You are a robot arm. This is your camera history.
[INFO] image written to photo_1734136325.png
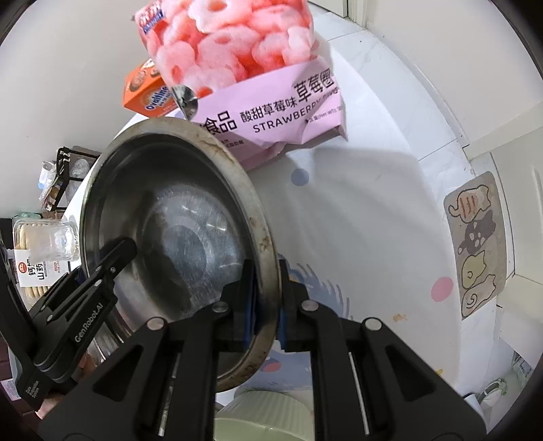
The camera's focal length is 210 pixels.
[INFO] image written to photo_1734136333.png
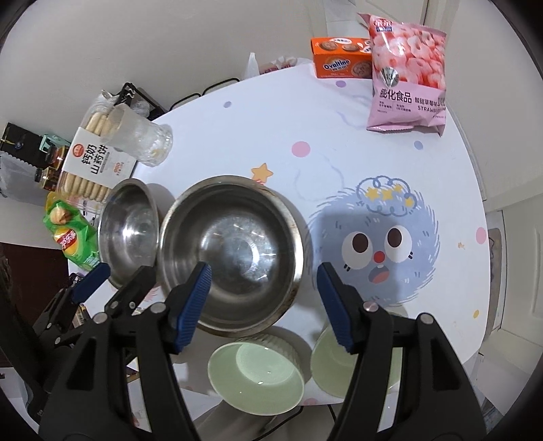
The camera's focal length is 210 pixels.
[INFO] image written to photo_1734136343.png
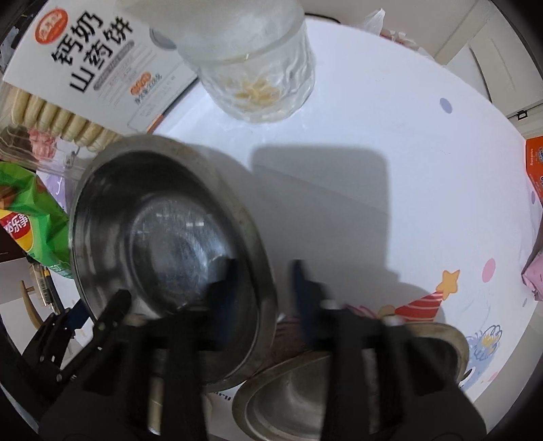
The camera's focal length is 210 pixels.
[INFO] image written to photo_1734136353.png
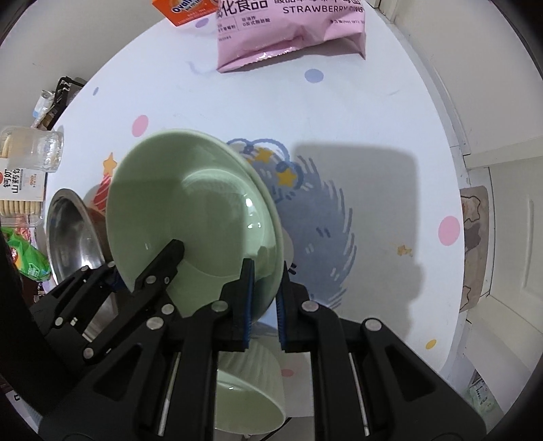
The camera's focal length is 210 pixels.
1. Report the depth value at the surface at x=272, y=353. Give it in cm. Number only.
15.8
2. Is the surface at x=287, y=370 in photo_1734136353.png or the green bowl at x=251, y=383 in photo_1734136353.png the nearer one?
green bowl at x=251, y=383 in photo_1734136353.png
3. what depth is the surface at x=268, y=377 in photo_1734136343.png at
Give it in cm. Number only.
9.0
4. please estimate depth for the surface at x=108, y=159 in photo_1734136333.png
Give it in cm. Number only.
31.2
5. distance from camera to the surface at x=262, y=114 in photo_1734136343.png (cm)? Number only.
13.1
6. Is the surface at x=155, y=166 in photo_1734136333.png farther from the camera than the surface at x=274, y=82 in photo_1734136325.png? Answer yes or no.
yes
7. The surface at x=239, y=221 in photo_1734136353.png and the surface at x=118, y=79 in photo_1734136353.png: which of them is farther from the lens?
surface at x=118, y=79 in photo_1734136353.png
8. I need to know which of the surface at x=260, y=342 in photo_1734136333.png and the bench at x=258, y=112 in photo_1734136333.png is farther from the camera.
bench at x=258, y=112 in photo_1734136333.png
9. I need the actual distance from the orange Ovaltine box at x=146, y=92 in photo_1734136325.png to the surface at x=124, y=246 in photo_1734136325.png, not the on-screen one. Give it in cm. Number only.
15.1
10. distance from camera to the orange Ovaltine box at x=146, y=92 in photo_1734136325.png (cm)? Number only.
15.9
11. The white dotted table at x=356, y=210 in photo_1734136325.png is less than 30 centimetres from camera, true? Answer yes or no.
yes
